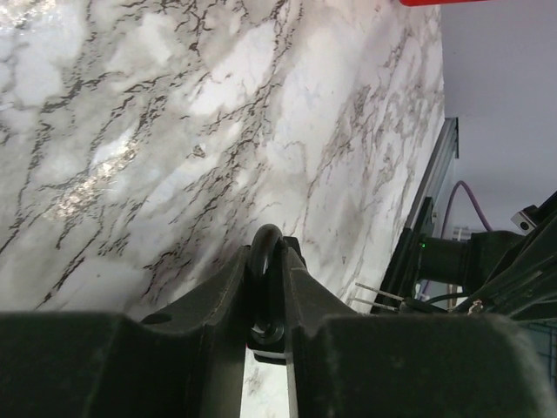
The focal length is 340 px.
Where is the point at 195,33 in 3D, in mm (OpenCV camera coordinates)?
(-36, -75, 141)

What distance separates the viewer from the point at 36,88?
0.319ft

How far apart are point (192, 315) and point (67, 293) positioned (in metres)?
0.06

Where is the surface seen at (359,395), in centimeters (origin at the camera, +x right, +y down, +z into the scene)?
(0.7, 1.6, 3.0)

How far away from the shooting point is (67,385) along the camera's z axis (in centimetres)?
3.1

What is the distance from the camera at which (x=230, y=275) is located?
0.11m

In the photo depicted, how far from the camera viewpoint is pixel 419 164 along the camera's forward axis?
0.48m

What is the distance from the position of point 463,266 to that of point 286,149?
35.0 centimetres

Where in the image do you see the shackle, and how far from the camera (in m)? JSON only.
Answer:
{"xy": [265, 279], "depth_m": 0.121}

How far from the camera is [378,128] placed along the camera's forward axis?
0.33 metres

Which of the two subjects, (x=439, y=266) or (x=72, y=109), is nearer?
(x=72, y=109)

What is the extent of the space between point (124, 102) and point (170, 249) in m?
0.06

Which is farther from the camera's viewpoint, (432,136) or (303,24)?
(432,136)

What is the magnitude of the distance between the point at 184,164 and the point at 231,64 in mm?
55

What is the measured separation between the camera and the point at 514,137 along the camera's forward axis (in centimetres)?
61.9

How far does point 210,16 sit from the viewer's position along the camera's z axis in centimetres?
14.6

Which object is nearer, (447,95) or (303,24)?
(303,24)

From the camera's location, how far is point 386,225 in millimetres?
384
